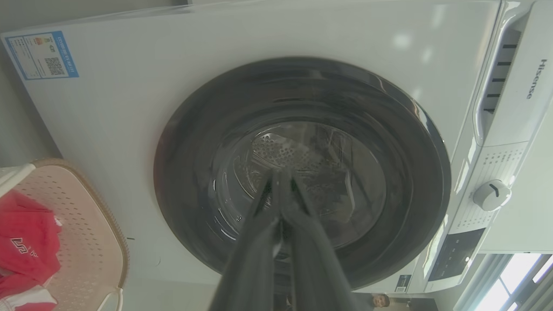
Check which of point x=492, y=108 and point x=365, y=212 is farther from the camera. Point x=365, y=212
Range to point x=327, y=66? Roughly is fine. About 337mm
What's the camera depth reading for point x=151, y=200? Roughly is fine. About 534mm
the depth at point x=421, y=231? Roughly is fine. About 420mm
Are the camera and point x=100, y=258 separated by more than 1000mm? No
Determine whether point x=384, y=285 is positioned at a distance of less than 300mm from the camera. No
